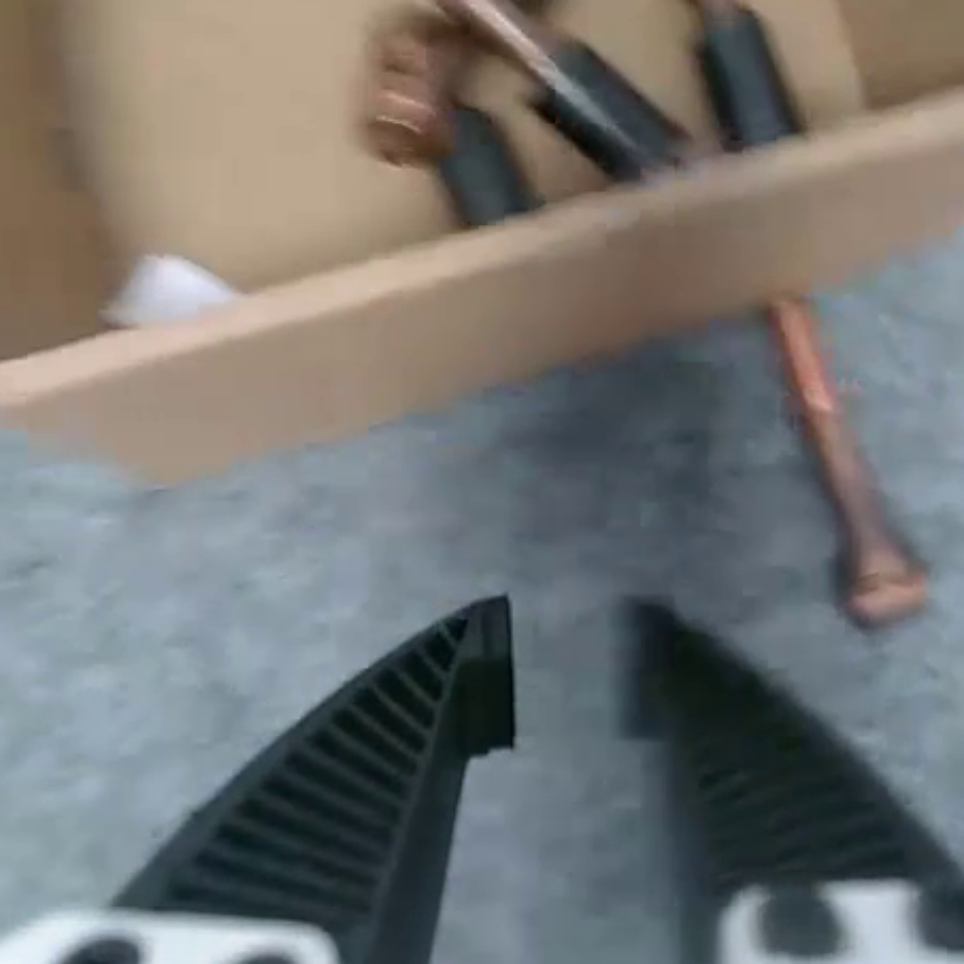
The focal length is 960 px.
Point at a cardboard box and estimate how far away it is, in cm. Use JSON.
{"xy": [120, 107], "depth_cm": 23.0}
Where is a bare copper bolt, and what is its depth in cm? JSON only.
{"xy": [882, 575], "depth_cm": 19.6}
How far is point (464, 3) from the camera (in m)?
0.207
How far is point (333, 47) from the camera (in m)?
0.237
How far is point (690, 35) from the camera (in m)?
0.240
